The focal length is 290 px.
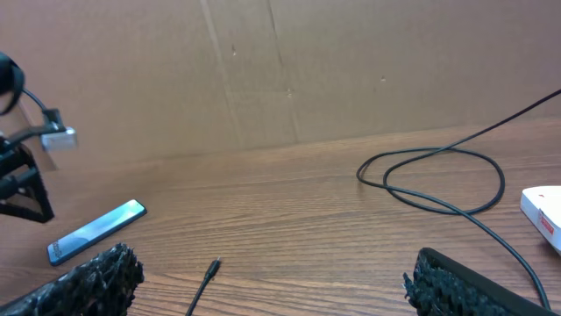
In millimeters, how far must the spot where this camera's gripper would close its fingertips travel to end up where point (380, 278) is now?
238

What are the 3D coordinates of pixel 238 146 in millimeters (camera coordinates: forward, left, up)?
(699, 96, 26)

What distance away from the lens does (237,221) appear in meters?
0.436

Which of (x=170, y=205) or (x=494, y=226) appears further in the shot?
(x=170, y=205)

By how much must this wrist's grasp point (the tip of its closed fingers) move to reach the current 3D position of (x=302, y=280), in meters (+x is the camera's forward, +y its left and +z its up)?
(0.216, -0.027, -0.100)

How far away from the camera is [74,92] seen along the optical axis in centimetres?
77.2

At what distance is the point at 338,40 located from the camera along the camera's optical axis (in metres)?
0.538

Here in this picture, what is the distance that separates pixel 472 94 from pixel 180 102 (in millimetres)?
620

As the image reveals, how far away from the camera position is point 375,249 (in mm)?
324

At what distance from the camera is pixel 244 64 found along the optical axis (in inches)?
23.95

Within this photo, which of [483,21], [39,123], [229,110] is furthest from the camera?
[39,123]

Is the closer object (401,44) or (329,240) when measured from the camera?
(329,240)

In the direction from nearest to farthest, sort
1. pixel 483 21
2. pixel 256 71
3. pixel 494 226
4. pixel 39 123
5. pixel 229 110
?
pixel 494 226
pixel 483 21
pixel 256 71
pixel 229 110
pixel 39 123

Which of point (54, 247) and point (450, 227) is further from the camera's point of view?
point (54, 247)

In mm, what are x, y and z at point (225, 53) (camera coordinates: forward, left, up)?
(609, 112, 220)

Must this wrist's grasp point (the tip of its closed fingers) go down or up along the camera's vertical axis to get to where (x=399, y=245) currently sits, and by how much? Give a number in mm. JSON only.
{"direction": "down", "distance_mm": 65}

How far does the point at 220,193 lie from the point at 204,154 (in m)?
0.235

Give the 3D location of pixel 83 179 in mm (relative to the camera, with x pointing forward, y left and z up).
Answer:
(784, 540, -63)

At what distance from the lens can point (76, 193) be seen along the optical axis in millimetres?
700

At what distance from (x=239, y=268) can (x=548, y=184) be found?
1.290 feet

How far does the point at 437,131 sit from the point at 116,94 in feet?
2.497

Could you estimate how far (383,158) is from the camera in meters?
0.500

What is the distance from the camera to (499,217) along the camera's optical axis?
32.2 centimetres

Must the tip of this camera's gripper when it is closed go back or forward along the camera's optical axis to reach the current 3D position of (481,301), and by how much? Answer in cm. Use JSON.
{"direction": "back", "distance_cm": 3.0}

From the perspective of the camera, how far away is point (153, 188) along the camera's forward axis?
0.617 meters

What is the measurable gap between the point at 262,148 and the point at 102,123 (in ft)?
1.566

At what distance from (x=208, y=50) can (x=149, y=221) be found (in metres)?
0.372
